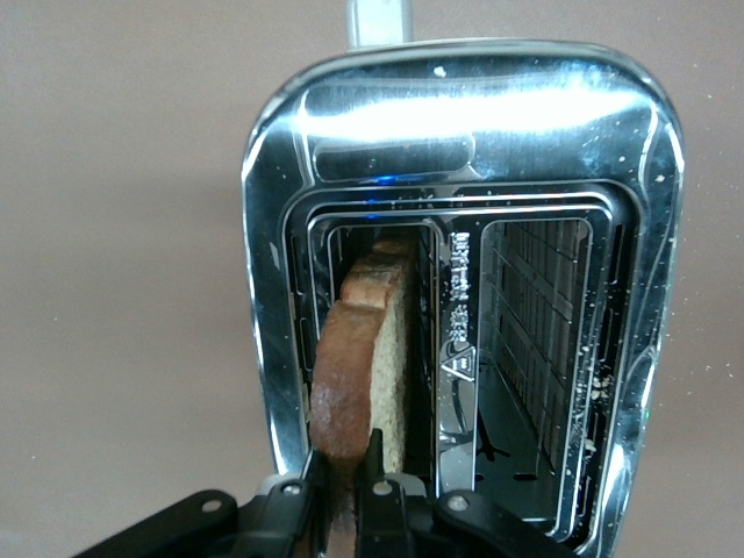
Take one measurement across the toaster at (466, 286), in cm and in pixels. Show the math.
Physical size ≈ 14.7 cm
Edge pixels: (248, 261), (667, 310)
Apparent size = √((667 - 248)² + (310 - 261)²) = 422 px
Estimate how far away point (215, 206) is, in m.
0.327
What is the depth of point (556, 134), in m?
0.137
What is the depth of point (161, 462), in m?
0.403
